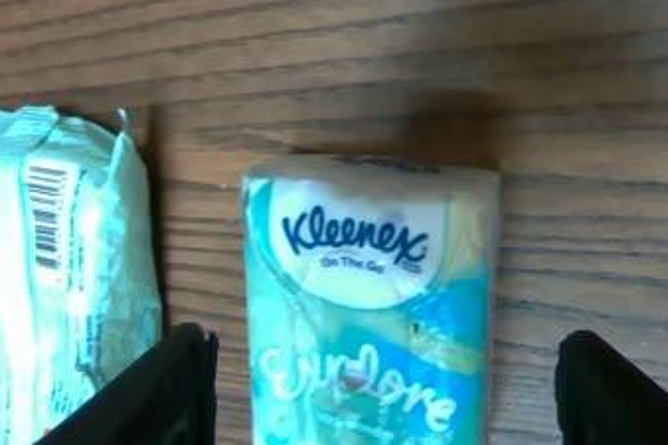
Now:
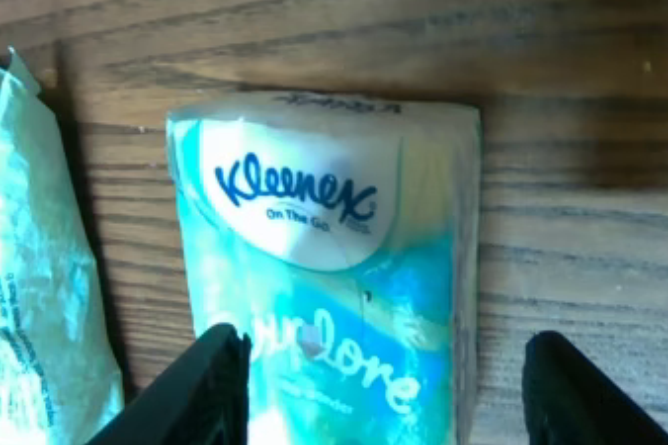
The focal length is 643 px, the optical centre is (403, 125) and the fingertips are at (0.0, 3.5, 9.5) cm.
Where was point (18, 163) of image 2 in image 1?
[120, 212]
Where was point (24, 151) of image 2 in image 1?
[126, 202]
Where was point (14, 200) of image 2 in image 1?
[113, 246]
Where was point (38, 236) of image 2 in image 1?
[126, 279]
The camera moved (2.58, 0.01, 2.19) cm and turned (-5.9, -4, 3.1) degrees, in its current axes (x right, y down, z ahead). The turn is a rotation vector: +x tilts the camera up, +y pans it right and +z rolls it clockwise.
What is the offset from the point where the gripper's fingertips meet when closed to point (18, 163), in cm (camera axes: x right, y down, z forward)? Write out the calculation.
Match in image 1: (120, 212)
Lens distortion: small
Without the rotation = (120, 212) rotated by (5.9, 4, -3.1) degrees = (178, 157)
Disparity in x = 178 − 18 = 160 px
Pixels from centre = 178 − 403 = -225 px
Depth = (focal length × move right − pixels from centre × move ahead) / disparity = (643 × 2.58 − (-225) × 2.19) / 160 = (1658.94 − (-492.75)) / 160 = 2151.69 / 160 = 13.4 cm
Right of the camera = (x − centre x) × depth / focal length = (18 − 403) × 13.4 / 643 = -8.0 cm
Down from the camera = (y − centre y) × depth / focal length = (163 − 125) × 13.4 / 643 = 0.8 cm
Offset = (right, down, depth) − fingertips = (-8.0, 0.8, 13.4) − (0.0, 3.5, 9.5) = (-8.0, -2.7, 3.9) cm
Between the fingers? no
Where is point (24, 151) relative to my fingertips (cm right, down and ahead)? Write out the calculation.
Match in image 1: (126, 202)
Lens distortion: small
Without the rotation = (126, 202) rotated by (5.9, 4, -3.1) degrees = (182, 147)
Disparity in x = 182 − 24 = 158 px
Pixels from centre = 182 − 403 = -221 px
Depth = (focal length × move right − pixels from centre × move ahead) / disparity = (643 × 2.58 − (-221) × 2.19) / 158 = (1658.94 − (-483.99)) / 158 = 2142.93 / 158 = 13.6 cm
Right of the camera = (x − centre x) × depth / focal length = (24 − 403) × 13.6 / 643 = -8.0 cm
Down from the camera = (y − centre y) × depth / focal length = (151 − 125) × 13.6 / 643 = 0.5 cm
Offset = (right, down, depth) − fingertips = (-8.0, 0.5, 13.6) − (0.0, 3.5, 9.5) = (-8.0, -3.0, 4.1) cm
Between the fingers? no
